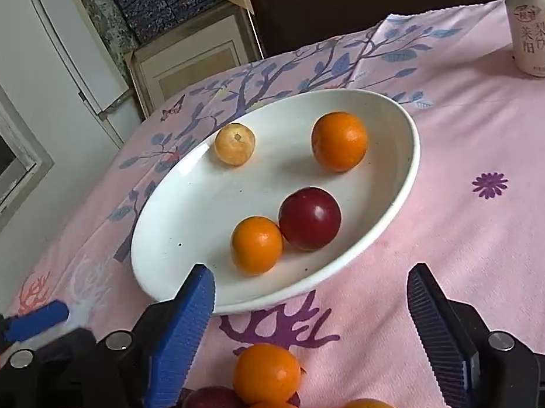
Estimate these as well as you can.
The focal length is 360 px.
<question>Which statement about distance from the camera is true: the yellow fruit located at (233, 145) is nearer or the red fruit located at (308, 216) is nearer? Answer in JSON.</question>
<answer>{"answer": "the red fruit is nearer"}</answer>
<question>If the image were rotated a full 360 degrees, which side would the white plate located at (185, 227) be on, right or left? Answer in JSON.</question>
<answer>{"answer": "left"}</answer>
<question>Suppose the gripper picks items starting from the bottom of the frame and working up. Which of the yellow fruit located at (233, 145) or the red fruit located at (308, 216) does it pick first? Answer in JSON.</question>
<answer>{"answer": "the red fruit"}</answer>
